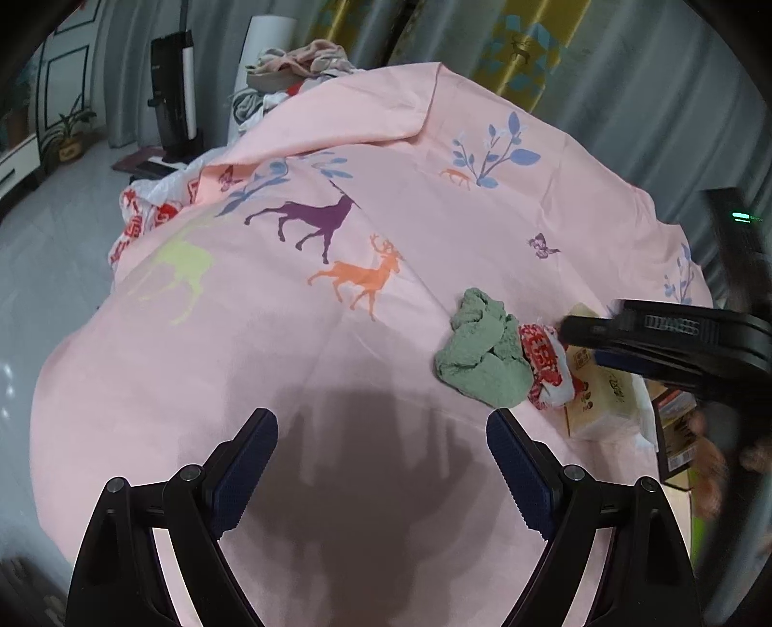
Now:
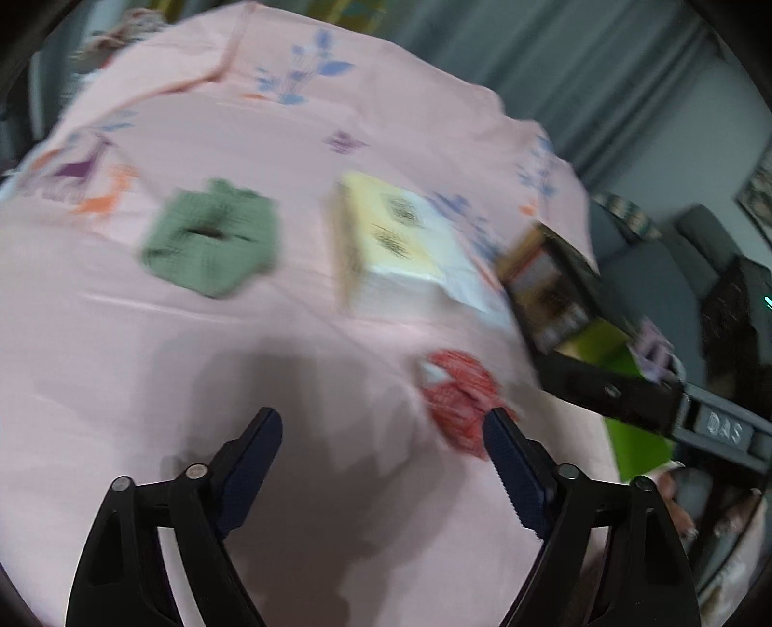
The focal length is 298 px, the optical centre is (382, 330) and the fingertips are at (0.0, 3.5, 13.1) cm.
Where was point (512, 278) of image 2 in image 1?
[659, 402]
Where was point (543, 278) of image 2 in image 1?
[683, 407]
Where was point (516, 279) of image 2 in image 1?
[662, 403]
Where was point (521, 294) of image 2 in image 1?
[663, 417]
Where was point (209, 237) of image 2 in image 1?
[496, 356]
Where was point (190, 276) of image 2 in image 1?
[480, 389]
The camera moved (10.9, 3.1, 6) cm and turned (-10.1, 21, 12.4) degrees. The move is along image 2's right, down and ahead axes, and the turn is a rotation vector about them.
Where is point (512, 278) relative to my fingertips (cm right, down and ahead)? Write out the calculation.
Same point in image 1: (659, 402)
Lens distortion: too large to triangulate
Estimated depth ≈ 32.7 cm
Right of the camera ≈ 15.4 cm
Down from the camera ≈ -6.1 cm
From the fingertips = (right, down, depth) − fingertips = (15.4, -6.1, 32.7) − (0.0, 3.5, 13.1) = (15.4, -9.6, 19.6) cm
Is that point where the fingertips would close? no
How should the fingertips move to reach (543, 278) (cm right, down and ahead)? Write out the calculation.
Same point in image 1: (683, 407)
Lens distortion: too large to triangulate
Estimated depth ≈ 28.3 cm
Right of the camera ≈ 17.3 cm
Down from the camera ≈ -5.5 cm
From the fingertips = (right, down, depth) − fingertips = (17.3, -5.5, 28.3) − (0.0, 3.5, 13.1) = (17.3, -9.0, 15.2) cm
Is that point where the fingertips would close? no
